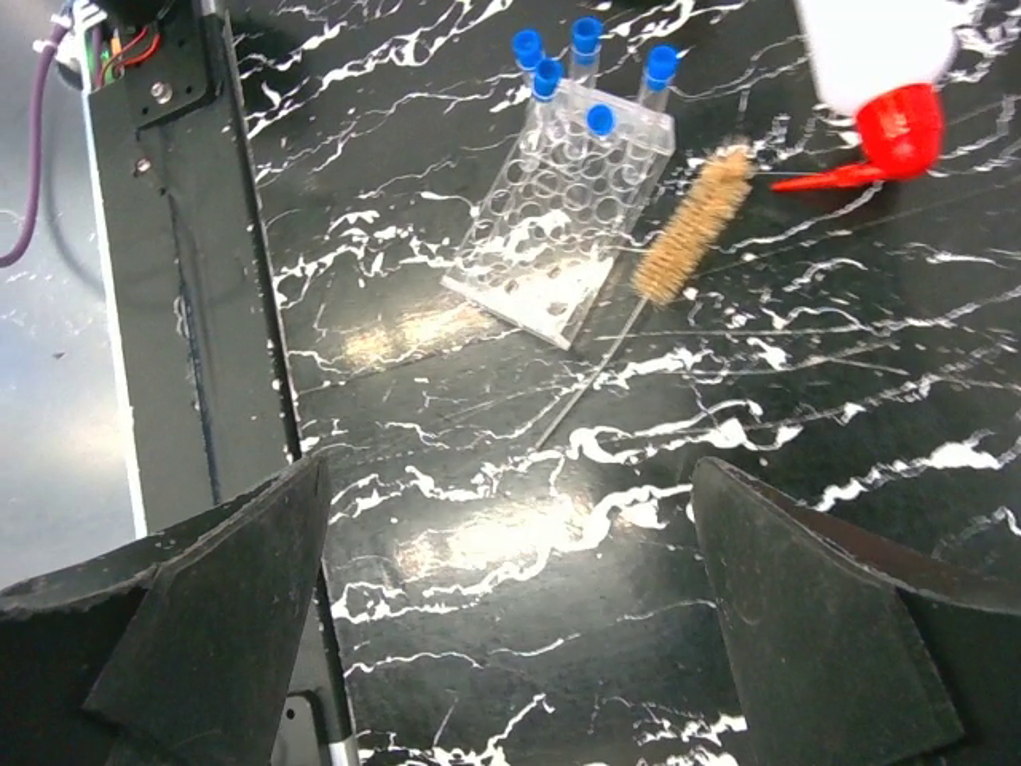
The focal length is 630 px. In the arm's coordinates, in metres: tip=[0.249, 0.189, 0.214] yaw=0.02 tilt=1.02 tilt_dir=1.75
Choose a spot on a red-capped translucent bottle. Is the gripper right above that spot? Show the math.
Red-capped translucent bottle: at (881, 51)
Where the gripper would land: (605, 471)
Error right in the image ≈ 0.139 m
Error up in the image ≈ 0.191 m
Image right, in the arm's axes = (cos(yaw), sin(yaw)) = (cos(0.02), sin(0.02)) = (1.000, 0.020)
Image up, in the arm's axes = (-sin(yaw), cos(yaw)) = (-0.020, 1.000)
Move = error right × image right + error up × image up = 0.139 × (1.000, 0.020) + 0.191 × (-0.020, 1.000) = (0.135, 0.194) m
Target = tip + move = (0.249, 0.189) + (0.135, 0.194) = (0.384, 0.383) m
Distance to move = √(0.135² + 0.194²) = 0.236 m
Lined up (within 0.02 m)? 0.236 ≥ 0.02, so no
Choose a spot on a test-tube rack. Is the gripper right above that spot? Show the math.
Test-tube rack: at (571, 187)
Where the gripper would land: (605, 471)
Error right in the image ≈ -0.015 m
Error up in the image ≈ 0.166 m
Image right, in the arm's axes = (cos(yaw), sin(yaw)) = (cos(0.02), sin(0.02)) = (1.000, 0.020)
Image up, in the arm's axes = (-sin(yaw), cos(yaw)) = (-0.020, 1.000)
Move = error right × image right + error up × image up = -0.015 × (1.000, 0.020) + 0.166 × (-0.020, 1.000) = (-0.018, 0.166) m
Target = tip + move = (0.249, 0.189) + (-0.018, 0.166) = (0.231, 0.355) m
Distance to move = √((-0.018)² + 0.166²) = 0.167 m
Lined up (within 0.02 m)? 0.167 ≥ 0.02, so no
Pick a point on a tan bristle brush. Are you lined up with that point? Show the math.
Tan bristle brush: at (721, 187)
Where the gripper would land: (605, 471)
Error right in the image ≈ 0.068 m
Error up in the image ≈ 0.149 m
Image right, in the arm's axes = (cos(yaw), sin(yaw)) = (cos(0.02), sin(0.02)) = (1.000, 0.020)
Image up, in the arm's axes = (-sin(yaw), cos(yaw)) = (-0.020, 1.000)
Move = error right × image right + error up × image up = 0.068 × (1.000, 0.020) + 0.149 × (-0.020, 1.000) = (0.065, 0.150) m
Target = tip + move = (0.249, 0.189) + (0.065, 0.150) = (0.314, 0.339) m
Distance to move = √(0.065² + 0.150²) = 0.163 m
Lined up (within 0.02 m)? 0.163 ≥ 0.02, so no
